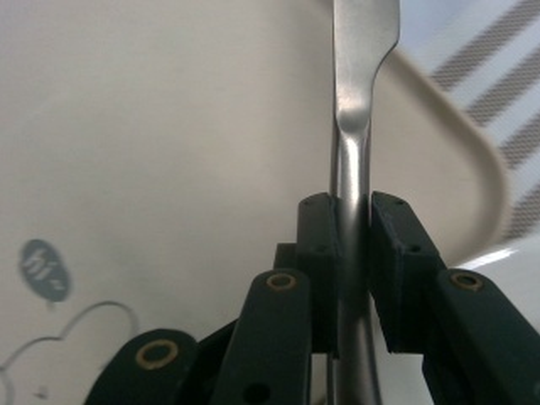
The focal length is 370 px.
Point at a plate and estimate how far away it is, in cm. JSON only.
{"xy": [147, 105], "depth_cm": 17.1}
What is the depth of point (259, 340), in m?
0.057
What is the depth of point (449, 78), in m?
0.167
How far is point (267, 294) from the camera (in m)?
0.068
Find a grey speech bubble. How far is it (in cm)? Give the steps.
Position in the image: (43, 269)
Edge pixels: (25, 281), (61, 263)
Size in the image = sqrt((61 - 25)^2 + (281 - 263)^2) = 40 px
Physical size ≈ 1.8 cm
Distance from the camera = focal length * physical size / size in the image = 370 * 1.8 / 40 = 16.6 cm
